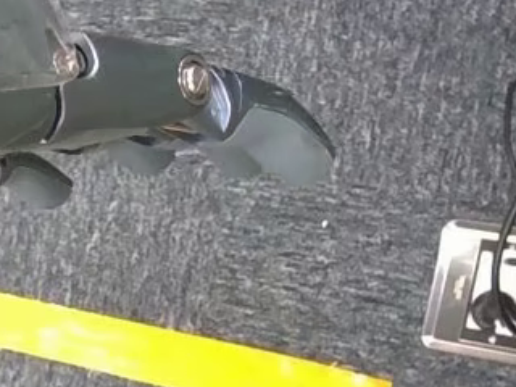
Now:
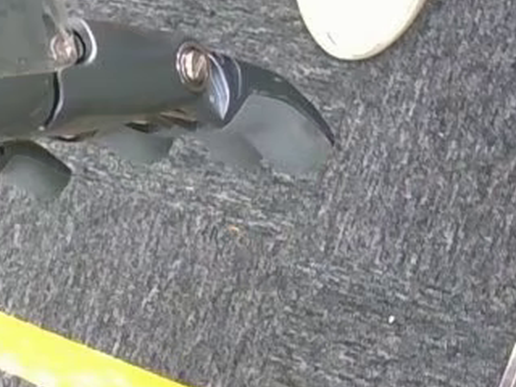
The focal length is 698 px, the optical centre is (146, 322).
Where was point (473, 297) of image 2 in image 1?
[398, 189]
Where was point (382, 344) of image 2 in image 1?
[320, 249]
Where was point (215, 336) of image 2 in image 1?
[160, 269]
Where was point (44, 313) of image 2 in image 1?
out of view
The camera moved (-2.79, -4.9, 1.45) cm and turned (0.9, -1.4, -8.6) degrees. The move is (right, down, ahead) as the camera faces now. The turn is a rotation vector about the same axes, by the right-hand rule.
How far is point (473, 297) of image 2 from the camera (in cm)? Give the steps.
Same point in image 1: (398, 189)
Lens distortion: small
With the camera's turn undone = (398, 189) rotated by (-0.9, 1.4, 8.6) degrees = (433, 240)
Shift in y = 240 - 297 = -57 px
Pixels from centre = 240 - 322 = -82 px
Depth = (focal length · move down - pixels from centre · move ahead) / shift = (698 · (-4.9) - (-82) · 1.45) / (-57) = (-3420.2 - (-118.9)) / (-57) = -3301.3 / (-57) = 57.9 cm
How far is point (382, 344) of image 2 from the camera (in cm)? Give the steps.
Same point in image 1: (320, 249)
Lens distortion: small
With the camera's turn undone = (320, 249) rotated by (-0.9, 1.4, 8.6) degrees = (346, 288)
Shift in y = 288 - 344 = -56 px
Pixels from centre = 288 - 322 = -34 px
Depth = (focal length · move down - pixels from centre · move ahead) / shift = (698 · (-4.9) - (-34) · 1.45) / (-56) = (-3420.2 - (-49.3)) / (-56) = -3370.9 / (-56) = 60.2 cm
